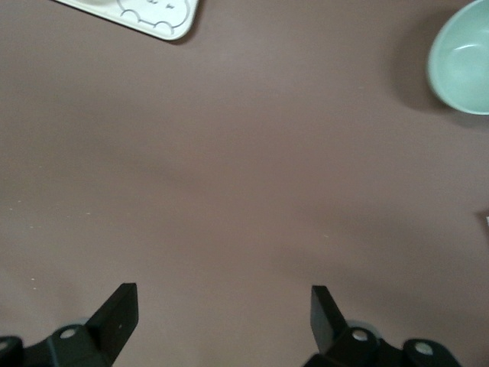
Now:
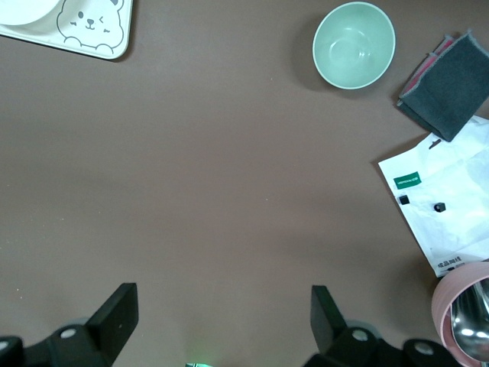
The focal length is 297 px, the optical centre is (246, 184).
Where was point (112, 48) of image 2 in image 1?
[173, 27]
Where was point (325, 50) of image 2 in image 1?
[447, 56]
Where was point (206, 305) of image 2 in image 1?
[230, 343]
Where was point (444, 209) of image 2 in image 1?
out of view
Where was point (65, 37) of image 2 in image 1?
[123, 10]
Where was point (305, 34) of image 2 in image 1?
[418, 35]
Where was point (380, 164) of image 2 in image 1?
[487, 218]
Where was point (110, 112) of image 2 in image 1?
[158, 102]
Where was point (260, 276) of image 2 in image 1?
[300, 324]
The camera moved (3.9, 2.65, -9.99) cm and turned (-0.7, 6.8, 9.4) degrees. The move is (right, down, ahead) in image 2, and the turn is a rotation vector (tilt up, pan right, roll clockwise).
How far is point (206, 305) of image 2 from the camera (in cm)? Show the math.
Match in image 1: (230, 343)
Lens distortion: small
With the camera's turn undone = (230, 343) rotated by (0.7, -6.8, -9.4) degrees = (221, 343)
Parallax in y = 343 − 305 = 38 px
Pixels from centre = 343 − 184 = 159 px
Depth = (focal length × move down − pixels from centre × move ahead) / parallax = (297 × 2.65 − 159 × (-9.99)) / 38 = (787.05 − (-1588.41)) / 38 = 2375.46 / 38 = 62.5 cm
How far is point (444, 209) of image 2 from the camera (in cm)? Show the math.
Match in image 1: out of view, so can't triangulate
Estimated depth ≈ 53.1 cm
